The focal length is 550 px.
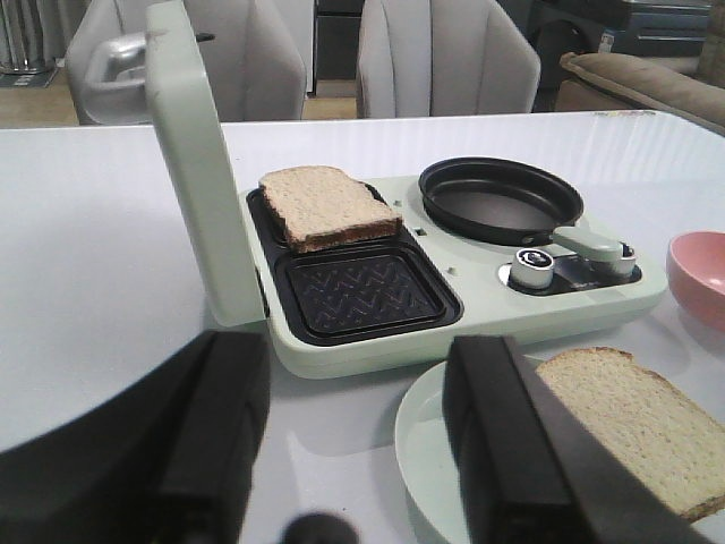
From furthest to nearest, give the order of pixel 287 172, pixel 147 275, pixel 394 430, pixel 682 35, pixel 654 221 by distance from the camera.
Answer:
pixel 682 35 → pixel 654 221 → pixel 287 172 → pixel 147 275 → pixel 394 430

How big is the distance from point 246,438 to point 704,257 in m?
0.59

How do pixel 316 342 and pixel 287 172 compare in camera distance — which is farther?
pixel 287 172

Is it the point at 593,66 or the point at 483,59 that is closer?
the point at 483,59

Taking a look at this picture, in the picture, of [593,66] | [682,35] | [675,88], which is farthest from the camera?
[682,35]

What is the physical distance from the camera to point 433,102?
4.788 ft

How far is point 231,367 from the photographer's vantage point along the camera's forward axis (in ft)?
0.34

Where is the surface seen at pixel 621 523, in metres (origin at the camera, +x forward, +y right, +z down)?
(0.067, 0.031, 0.033)

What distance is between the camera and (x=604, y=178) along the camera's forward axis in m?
0.82

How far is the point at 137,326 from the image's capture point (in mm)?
473

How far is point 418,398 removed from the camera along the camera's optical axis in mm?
397

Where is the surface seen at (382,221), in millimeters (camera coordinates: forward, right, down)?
(499, 17, -23)

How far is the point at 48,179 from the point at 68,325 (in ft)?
0.97

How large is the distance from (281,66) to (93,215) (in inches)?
28.22

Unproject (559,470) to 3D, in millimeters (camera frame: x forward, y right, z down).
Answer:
(77, 27, 31)

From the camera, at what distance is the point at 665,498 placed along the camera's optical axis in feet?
1.10

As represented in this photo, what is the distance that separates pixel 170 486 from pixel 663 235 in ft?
2.38

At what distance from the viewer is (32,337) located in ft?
1.50

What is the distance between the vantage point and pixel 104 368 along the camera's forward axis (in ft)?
1.41

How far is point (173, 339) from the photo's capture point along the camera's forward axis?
0.46 metres

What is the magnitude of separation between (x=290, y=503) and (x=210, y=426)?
291mm

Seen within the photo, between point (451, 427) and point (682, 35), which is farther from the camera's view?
point (682, 35)

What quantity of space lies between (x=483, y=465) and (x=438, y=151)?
80.4cm
